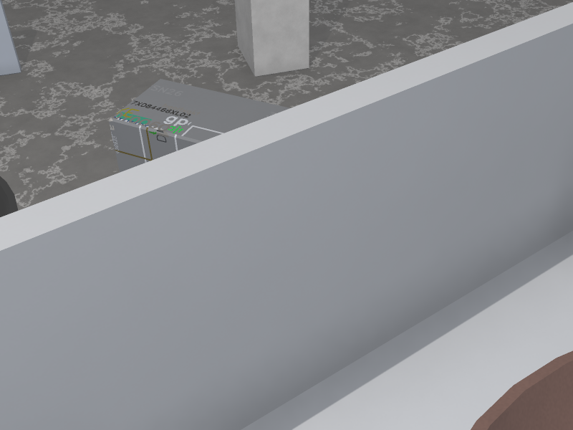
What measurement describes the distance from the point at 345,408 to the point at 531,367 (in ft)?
0.249

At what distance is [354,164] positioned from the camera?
0.685 ft

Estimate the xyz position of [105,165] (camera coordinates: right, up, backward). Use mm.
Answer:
(-448, 122, -1701)

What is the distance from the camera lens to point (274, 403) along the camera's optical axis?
25.4 cm

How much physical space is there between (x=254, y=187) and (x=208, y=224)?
0.054 ft

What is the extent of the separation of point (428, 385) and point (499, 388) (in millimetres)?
27

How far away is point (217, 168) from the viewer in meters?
0.177

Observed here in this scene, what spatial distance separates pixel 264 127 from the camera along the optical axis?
190 mm

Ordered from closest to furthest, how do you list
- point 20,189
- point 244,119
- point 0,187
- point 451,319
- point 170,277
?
point 170,277 < point 244,119 < point 451,319 < point 0,187 < point 20,189

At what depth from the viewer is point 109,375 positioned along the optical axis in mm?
194

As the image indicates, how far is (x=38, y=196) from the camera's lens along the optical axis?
63.36 inches

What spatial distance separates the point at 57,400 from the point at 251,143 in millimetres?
88

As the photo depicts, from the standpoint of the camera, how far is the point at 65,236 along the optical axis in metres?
0.161

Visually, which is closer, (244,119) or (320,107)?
(320,107)

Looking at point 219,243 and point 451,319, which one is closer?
point 219,243

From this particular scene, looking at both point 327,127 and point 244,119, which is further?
point 244,119

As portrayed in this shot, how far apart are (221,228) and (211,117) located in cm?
7.0

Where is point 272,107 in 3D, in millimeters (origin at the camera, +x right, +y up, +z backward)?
(-5, 39, -252)

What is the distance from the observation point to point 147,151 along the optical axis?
0.250 meters

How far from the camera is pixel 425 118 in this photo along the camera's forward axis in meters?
0.218

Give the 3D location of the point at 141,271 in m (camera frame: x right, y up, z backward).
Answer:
(-0.038, -0.015, -0.181)

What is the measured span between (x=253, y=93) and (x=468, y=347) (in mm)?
1744

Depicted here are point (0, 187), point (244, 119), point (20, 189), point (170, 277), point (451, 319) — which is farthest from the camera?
point (20, 189)
